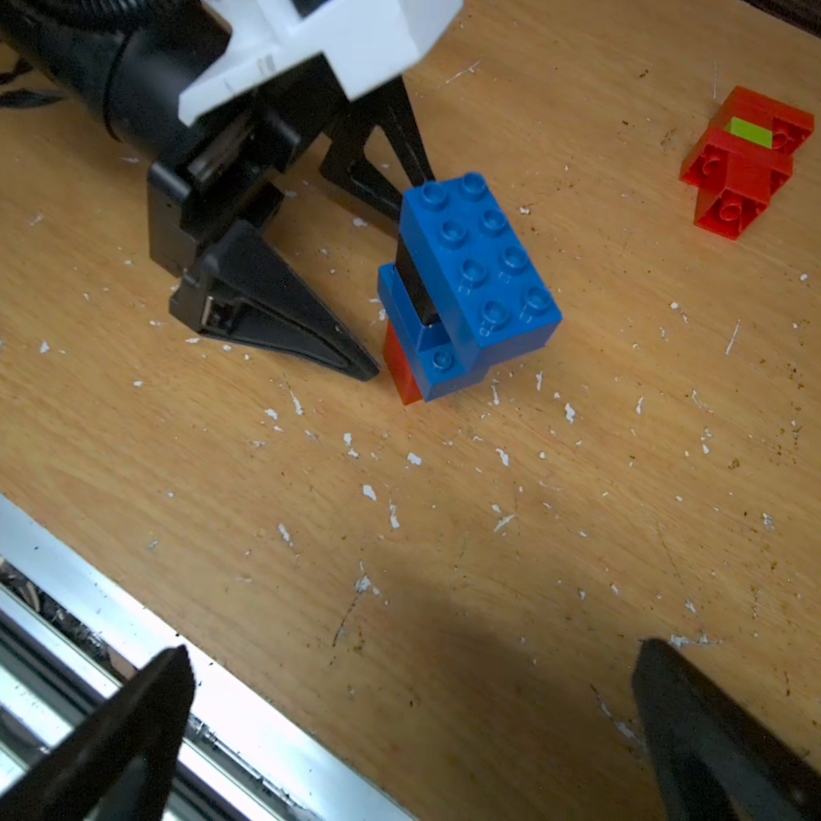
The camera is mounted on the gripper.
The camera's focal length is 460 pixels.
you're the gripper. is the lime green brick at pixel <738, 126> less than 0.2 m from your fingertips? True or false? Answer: False
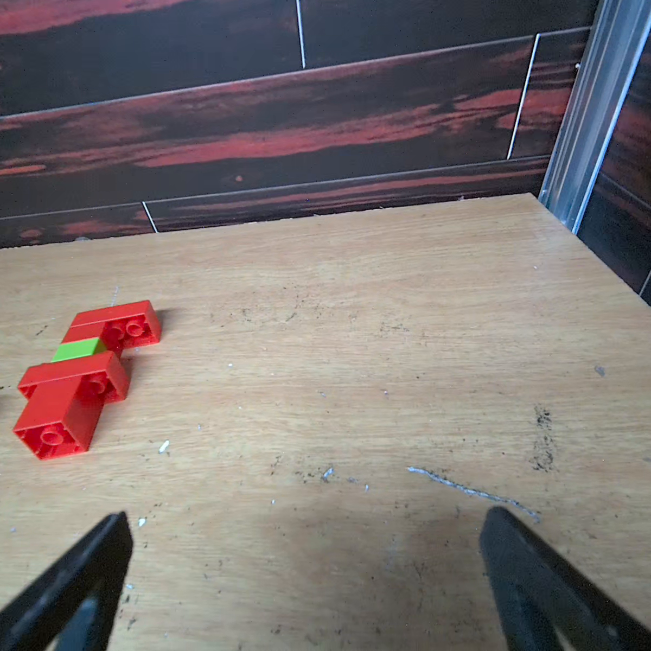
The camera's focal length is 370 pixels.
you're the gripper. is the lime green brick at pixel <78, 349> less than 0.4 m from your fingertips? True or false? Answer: True
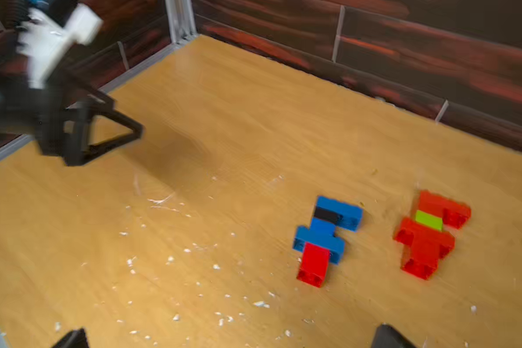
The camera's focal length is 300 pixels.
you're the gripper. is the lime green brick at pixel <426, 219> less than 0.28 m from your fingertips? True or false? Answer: False
